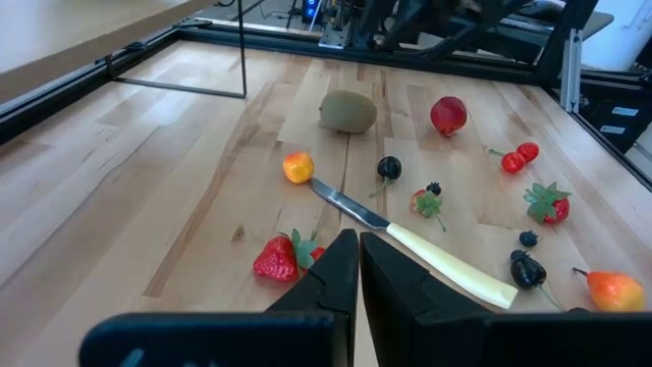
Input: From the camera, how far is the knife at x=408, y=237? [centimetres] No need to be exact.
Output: ~28cm
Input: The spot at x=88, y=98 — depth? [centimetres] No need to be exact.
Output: ~44cm
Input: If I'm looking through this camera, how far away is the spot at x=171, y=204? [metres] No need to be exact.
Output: ~0.30m
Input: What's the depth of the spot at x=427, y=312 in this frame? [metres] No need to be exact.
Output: ~0.06m
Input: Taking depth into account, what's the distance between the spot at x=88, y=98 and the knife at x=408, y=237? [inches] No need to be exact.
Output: ~18in
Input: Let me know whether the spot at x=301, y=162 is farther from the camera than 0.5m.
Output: no
